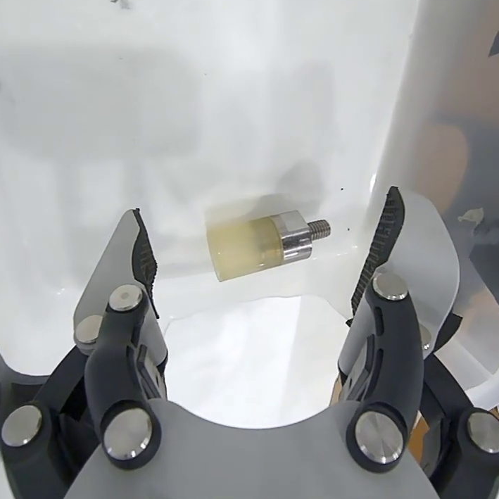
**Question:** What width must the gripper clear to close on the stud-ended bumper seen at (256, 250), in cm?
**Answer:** Around 2.5 centimetres, I'd say.

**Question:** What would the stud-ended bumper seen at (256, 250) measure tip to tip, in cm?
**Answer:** close to 6.1 centimetres

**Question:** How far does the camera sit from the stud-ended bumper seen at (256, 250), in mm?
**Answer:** That's 156 millimetres.

